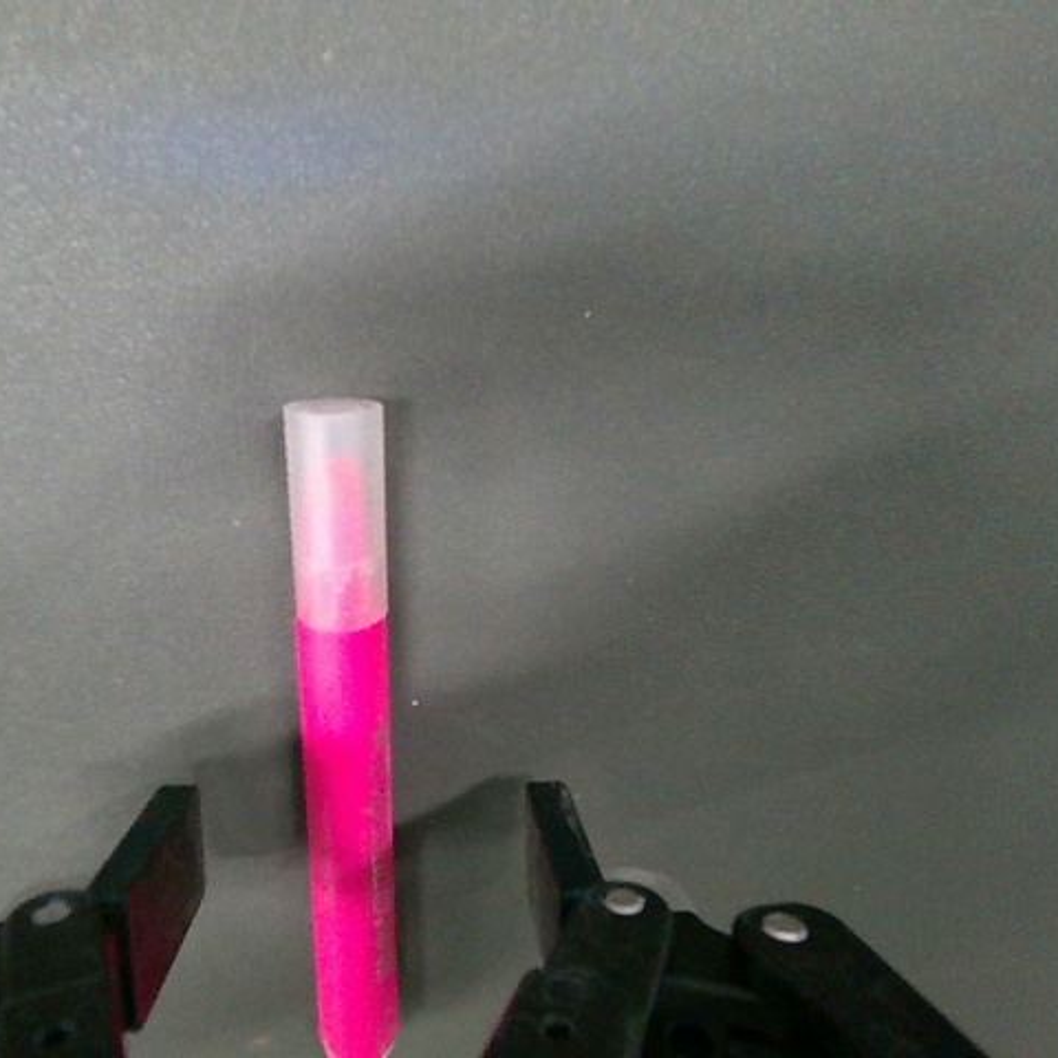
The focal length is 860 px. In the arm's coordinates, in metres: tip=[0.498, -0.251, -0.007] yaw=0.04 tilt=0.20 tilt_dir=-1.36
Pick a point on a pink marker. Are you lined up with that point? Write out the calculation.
Pink marker: at (347, 750)
Where the gripper would land: (365, 861)
Error right in the picture ~ -0.002 m
Error up in the picture ~ 0.029 m
Picture right, in the arm's axes = (cos(yaw), sin(yaw)) = (cos(0.04), sin(0.04)) = (0.999, 0.040)
Picture up, in the arm's axes = (-sin(yaw), cos(yaw)) = (-0.040, 0.999)
Move = error right * picture right + error up * picture up = -0.002 * (0.999, 0.040) + 0.029 * (-0.040, 0.999) = (-0.003, 0.029) m
Goal = tip + move = (0.498, -0.251) + (-0.003, 0.029) = (0.495, -0.222) m
Length of the move = sqrt((-0.003)**2 + 0.029**2) = 0.029 m
Lined up (within 0.02 m)? 0.029 >= 0.02, so no
